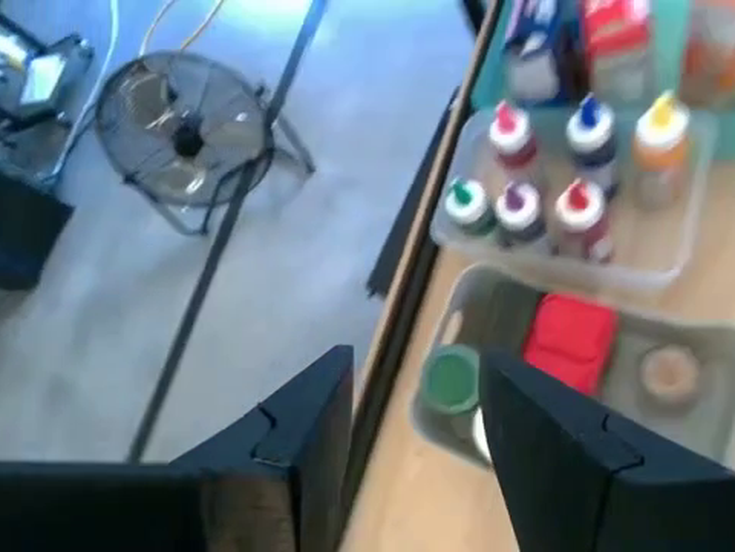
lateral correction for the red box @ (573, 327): Right.
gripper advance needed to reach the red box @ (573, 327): 19.6 centimetres.
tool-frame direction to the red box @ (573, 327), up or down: Down.
